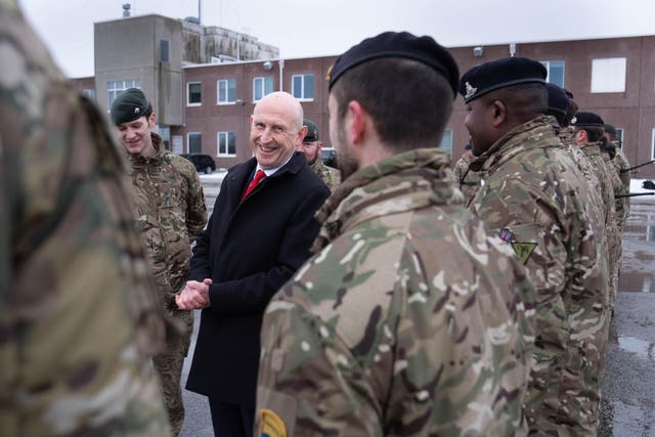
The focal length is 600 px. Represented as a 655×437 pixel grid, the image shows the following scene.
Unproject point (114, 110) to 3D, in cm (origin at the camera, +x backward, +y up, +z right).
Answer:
(-398, 72, -142)

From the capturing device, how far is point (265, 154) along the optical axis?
3.12 metres

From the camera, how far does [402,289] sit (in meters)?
1.27

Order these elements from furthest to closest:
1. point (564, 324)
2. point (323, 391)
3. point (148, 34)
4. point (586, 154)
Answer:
point (148, 34) → point (586, 154) → point (564, 324) → point (323, 391)

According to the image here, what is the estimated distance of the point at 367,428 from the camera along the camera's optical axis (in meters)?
1.23

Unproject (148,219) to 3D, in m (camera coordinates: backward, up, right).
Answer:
(-3.94, -0.01, -1.18)

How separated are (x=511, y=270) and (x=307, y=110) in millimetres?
32459

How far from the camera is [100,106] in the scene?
799 mm

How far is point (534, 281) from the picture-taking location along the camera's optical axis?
8.17 feet

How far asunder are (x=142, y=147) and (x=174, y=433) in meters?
1.90

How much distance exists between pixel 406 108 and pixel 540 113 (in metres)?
1.61

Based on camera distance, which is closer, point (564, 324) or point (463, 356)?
point (463, 356)

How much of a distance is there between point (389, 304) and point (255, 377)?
5.59 ft

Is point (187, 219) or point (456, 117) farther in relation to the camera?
point (456, 117)

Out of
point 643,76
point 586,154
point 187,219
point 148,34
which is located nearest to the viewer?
point 187,219

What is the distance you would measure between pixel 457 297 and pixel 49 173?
93cm

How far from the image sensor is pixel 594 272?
8.87 feet

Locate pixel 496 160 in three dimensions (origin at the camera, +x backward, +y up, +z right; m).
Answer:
(-2.74, 0.27, 0.78)

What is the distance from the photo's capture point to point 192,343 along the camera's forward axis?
19.2 ft

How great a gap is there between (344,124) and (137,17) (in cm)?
3989

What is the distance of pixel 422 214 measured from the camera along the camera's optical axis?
1.40 meters

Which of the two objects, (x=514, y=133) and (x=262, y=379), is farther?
(x=514, y=133)

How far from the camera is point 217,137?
122 feet
